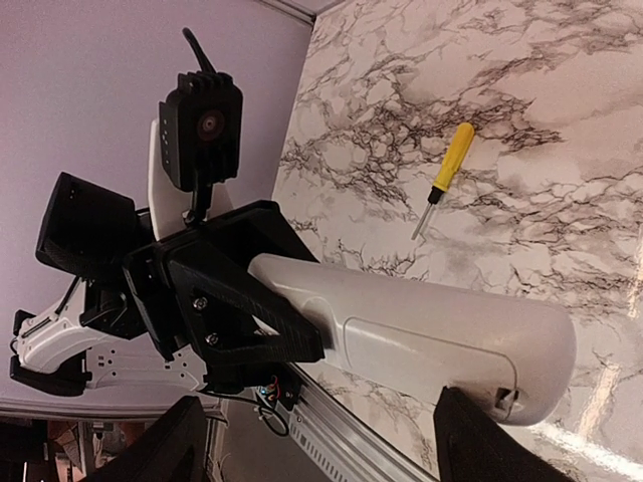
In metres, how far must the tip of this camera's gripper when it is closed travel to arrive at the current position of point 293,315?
0.044

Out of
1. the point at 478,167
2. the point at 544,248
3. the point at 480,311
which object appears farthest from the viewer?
the point at 478,167

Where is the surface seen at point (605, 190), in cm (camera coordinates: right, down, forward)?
(25.5, -4.2, 22.6)

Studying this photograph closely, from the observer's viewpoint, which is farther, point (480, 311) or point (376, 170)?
point (376, 170)

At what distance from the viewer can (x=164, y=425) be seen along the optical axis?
0.071m

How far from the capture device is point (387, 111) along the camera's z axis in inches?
18.40

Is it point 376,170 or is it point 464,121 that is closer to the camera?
point 464,121

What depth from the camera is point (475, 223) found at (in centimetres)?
33.8

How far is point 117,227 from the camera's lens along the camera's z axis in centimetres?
20.6

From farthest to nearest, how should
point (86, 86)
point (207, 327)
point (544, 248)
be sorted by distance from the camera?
point (86, 86), point (544, 248), point (207, 327)

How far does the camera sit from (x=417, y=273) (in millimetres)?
394

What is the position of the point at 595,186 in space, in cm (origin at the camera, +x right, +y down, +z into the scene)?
(24.9, -4.6, 23.4)

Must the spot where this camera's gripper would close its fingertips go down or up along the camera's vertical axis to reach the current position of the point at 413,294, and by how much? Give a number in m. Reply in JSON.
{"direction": "up", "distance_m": 0.033}

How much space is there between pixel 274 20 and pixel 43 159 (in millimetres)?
598

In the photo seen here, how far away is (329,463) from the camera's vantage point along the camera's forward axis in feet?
1.495

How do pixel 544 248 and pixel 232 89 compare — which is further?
pixel 544 248

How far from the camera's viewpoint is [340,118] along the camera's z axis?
561mm

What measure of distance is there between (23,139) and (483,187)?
763 millimetres

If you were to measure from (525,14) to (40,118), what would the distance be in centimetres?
79.7

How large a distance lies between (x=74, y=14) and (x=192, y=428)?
2.559 ft

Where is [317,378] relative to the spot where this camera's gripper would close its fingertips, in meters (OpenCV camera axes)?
(0.005, 0.168, 0.419)

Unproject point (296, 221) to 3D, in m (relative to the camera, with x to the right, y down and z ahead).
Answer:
(-0.030, -0.030, 0.626)

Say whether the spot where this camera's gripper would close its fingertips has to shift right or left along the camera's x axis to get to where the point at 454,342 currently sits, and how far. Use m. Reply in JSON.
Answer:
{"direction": "right", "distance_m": 0.038}

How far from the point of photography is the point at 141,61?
581mm

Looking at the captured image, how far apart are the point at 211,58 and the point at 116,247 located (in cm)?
60.5

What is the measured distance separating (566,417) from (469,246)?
7.89 inches

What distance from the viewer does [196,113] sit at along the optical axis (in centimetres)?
14.0
